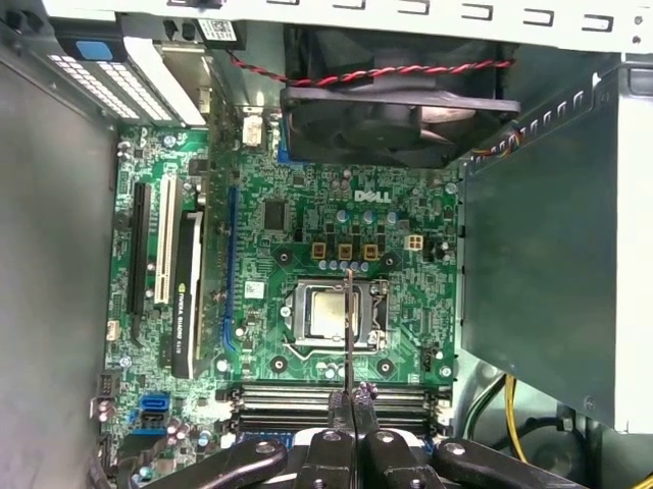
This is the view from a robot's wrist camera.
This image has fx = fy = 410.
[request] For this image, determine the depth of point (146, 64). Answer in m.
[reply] 0.195
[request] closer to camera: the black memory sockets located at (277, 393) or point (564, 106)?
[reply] point (564, 106)
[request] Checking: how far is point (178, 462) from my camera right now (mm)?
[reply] 275
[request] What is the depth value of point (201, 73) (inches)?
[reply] 8.0
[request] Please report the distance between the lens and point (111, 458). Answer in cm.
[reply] 26.6
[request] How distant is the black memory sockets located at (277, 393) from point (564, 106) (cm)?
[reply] 24.1
